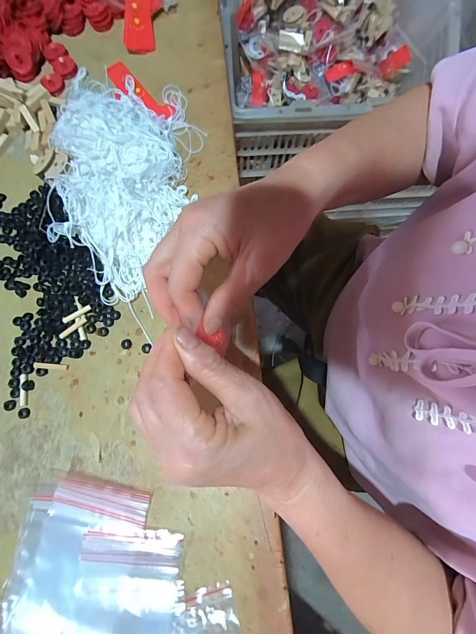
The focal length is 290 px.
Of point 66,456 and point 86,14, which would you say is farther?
point 86,14

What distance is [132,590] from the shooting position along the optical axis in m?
0.240

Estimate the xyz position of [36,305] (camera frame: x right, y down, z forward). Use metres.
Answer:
(-0.212, -0.013, 0.301)

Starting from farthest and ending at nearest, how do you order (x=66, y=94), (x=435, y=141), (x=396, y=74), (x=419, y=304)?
1. (x=396, y=74)
2. (x=66, y=94)
3. (x=435, y=141)
4. (x=419, y=304)

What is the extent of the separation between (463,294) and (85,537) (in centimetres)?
36.0

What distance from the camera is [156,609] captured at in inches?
9.41

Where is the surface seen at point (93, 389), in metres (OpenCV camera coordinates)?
(-0.143, 0.071, 0.283)

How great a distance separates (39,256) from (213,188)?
0.201m

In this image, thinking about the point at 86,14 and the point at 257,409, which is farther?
the point at 86,14

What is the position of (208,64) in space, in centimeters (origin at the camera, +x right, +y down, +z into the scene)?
(-3.6, -31.2, 35.4)

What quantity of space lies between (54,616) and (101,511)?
8.3 cm

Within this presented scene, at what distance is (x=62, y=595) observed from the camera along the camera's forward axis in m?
0.240

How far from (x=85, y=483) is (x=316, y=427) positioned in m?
0.272

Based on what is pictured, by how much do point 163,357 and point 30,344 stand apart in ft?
0.679

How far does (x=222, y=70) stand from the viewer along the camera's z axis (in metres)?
0.354

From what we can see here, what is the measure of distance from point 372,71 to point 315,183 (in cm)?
52.4

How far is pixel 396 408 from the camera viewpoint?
246 millimetres

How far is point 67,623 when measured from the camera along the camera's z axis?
235 millimetres

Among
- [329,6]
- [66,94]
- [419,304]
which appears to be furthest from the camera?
[329,6]

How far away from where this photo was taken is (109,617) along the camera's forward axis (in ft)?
0.772

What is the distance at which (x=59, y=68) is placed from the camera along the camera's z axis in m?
0.360

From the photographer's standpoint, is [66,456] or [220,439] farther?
[66,456]

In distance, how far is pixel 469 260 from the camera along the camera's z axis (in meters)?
0.210
